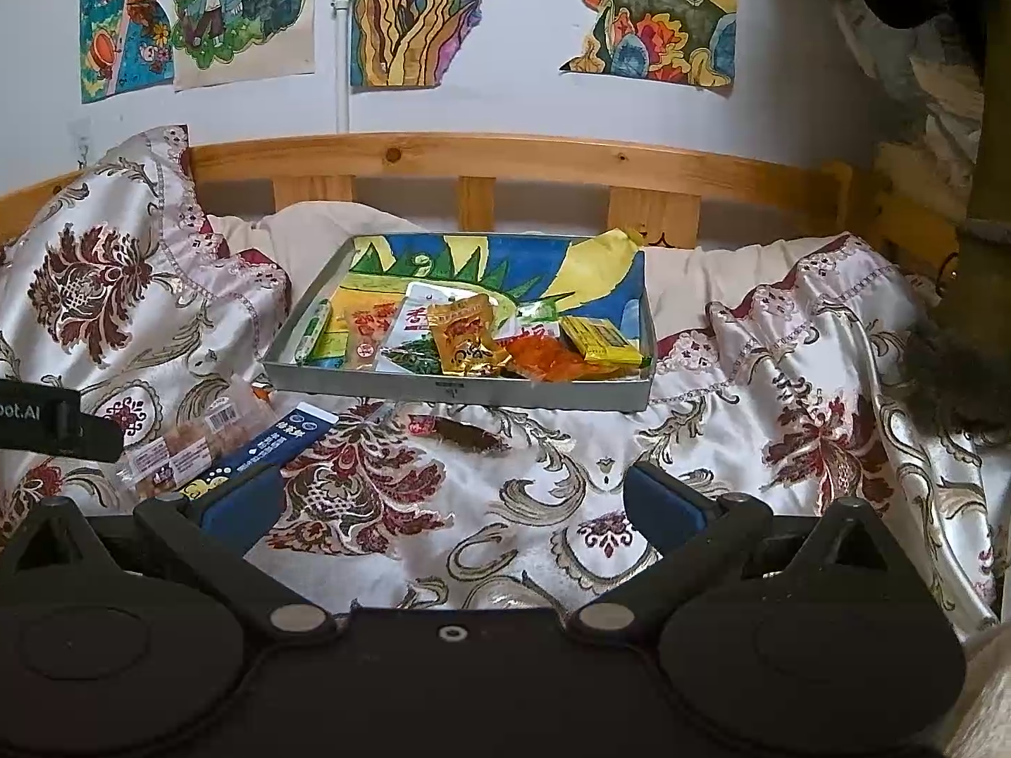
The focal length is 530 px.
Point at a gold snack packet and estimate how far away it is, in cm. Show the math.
Location: (461, 325)
Edges: (437, 347), (491, 330)
Size in pixels = sqrt((491 - 437)^2 + (347 - 330)^2) = 57 px
Actual size ≈ 5.1 cm
Distance from the camera = focal length * actual size / size in pixels = 530 * 5.1 / 57 = 47.4 cm
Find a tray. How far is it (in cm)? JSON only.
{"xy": [625, 395], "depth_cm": 40.9}
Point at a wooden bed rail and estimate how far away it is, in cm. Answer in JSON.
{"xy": [656, 189], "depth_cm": 59.0}
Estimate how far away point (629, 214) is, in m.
0.61
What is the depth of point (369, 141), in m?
0.63
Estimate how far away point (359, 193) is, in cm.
67.3
